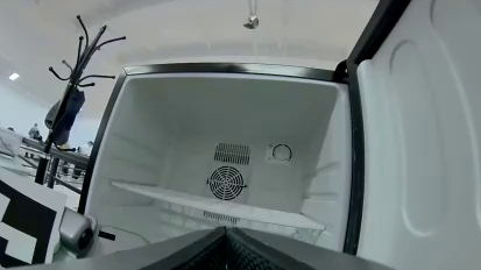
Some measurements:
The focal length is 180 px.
Distance of the coat stand at (86, 55) relative to the round fan vent at (226, 182)? Roughly is fine.
~123 centimetres
Along the viewing direction, how far away is the coat stand? Roughly is fine.
~93 centimetres
The round fan vent — how wide is it in reality? Roughly is fine.
~9 centimetres
How far away from the viewer does the round fan vent sit? Roughly is fine.
~44 centimetres
